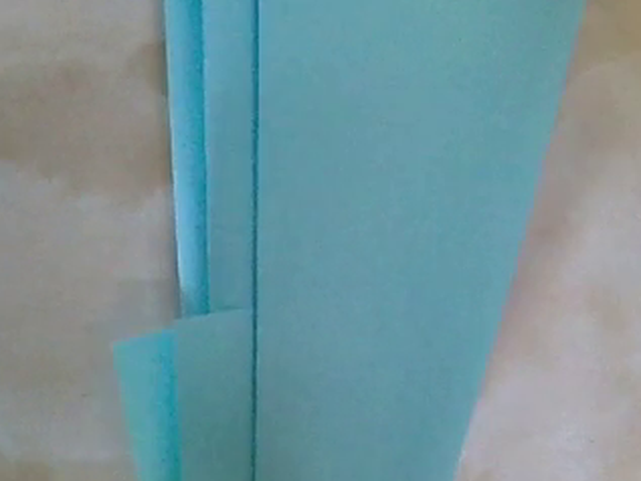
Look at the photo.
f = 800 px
Relative to the camera, the spot at 227,279 sits at a depth of 90 millimeters.
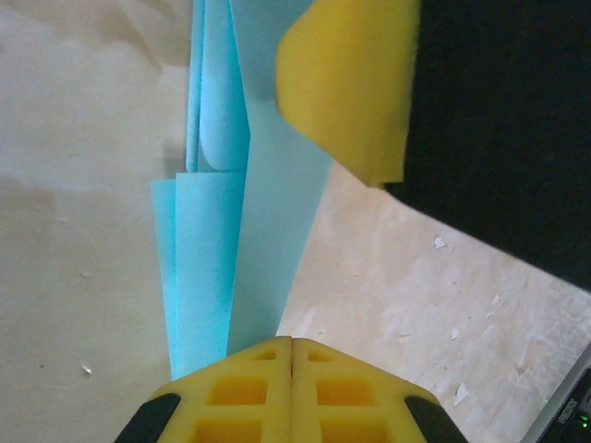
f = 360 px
Relative to the camera, the spot at 280,282 sits at a depth of 94 millimeters.
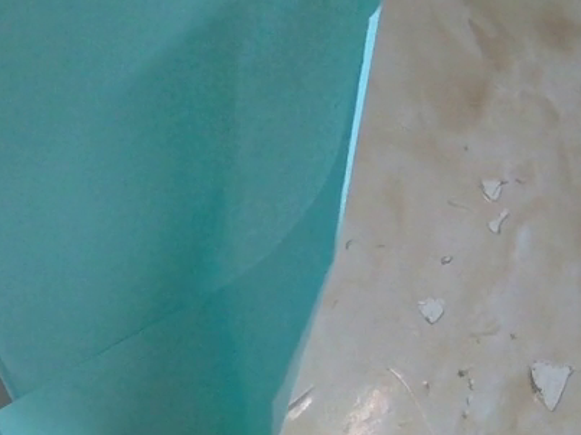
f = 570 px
Relative to the camera, the spot at 480,369 sits at a depth of 146 millimeters.
